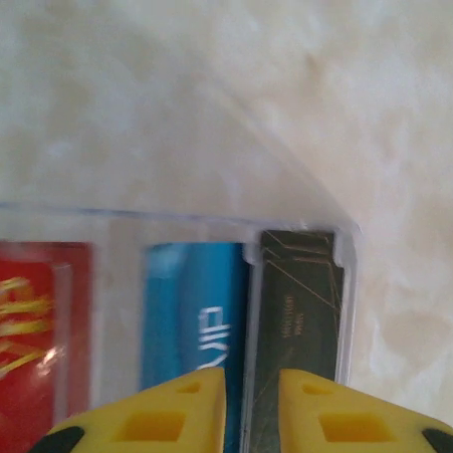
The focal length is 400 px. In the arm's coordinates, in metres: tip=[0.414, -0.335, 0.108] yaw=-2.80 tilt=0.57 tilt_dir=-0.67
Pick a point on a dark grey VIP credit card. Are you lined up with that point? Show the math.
Dark grey VIP credit card: at (300, 303)
Where the gripper would land: (290, 350)
Offset right in the image ~ 0.003 m
Offset up in the image ~ 0.015 m
Image right, in the arm's axes = (cos(yaw), sin(yaw)) = (cos(-2.80), sin(-2.80)) = (-0.942, -0.335)
Image up, in the arm's axes = (-sin(yaw), cos(yaw)) = (0.335, -0.942)
Move = offset right * image right + offset up * image up = 0.003 * (-0.942, -0.335) + 0.015 * (0.335, -0.942) = (0.002, -0.015) m
Goal = tip + move = (0.414, -0.335) + (0.002, -0.015) = (0.416, -0.350) m
Length of the move = sqrt(0.002**2 + (-0.015)**2) = 0.015 m
Lined up (within 0.02 m)? 0.015 < 0.02, so yes
